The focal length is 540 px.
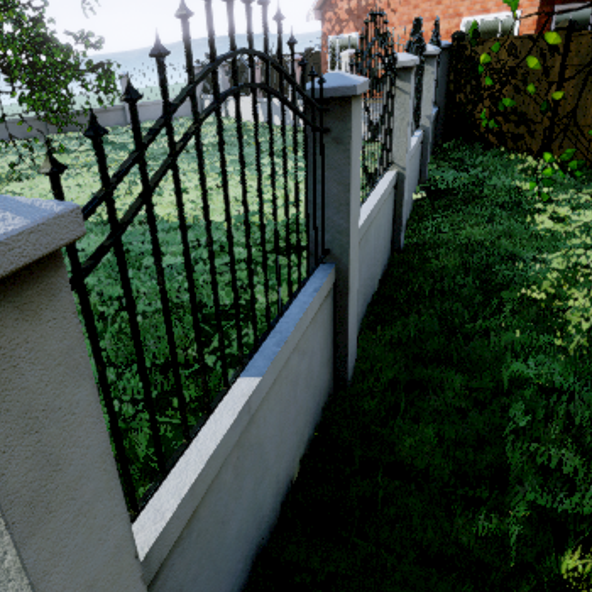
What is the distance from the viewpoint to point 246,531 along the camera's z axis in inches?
117

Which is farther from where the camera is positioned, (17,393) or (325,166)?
(325,166)

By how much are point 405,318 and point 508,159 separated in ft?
26.1

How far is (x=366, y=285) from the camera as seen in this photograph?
6.34 metres

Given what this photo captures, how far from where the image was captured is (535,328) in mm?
5977

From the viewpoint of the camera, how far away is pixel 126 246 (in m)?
8.84

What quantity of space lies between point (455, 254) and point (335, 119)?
4.22 m

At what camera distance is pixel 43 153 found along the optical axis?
1973 cm

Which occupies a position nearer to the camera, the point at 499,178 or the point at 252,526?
the point at 252,526

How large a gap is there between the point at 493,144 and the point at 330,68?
37.6ft

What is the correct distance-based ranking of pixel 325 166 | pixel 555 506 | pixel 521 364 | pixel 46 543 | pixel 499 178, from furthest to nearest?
pixel 499 178, pixel 521 364, pixel 325 166, pixel 555 506, pixel 46 543

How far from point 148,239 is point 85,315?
7.58m

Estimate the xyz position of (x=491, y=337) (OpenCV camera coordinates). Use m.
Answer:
(1.90, 0.45, 5.69)

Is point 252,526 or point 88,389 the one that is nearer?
point 88,389

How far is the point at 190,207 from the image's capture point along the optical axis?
11078 millimetres

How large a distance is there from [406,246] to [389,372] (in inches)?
149

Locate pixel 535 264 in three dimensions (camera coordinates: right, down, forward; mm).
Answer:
(3029, -346, 7586)

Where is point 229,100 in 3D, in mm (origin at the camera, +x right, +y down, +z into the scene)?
(-3170, -8602, 25302)

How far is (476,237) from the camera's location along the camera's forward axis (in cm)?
880

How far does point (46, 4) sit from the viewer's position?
16.9 metres

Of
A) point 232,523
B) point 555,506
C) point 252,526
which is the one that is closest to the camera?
point 232,523

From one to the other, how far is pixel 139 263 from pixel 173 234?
1.40 metres

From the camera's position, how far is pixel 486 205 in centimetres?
1014
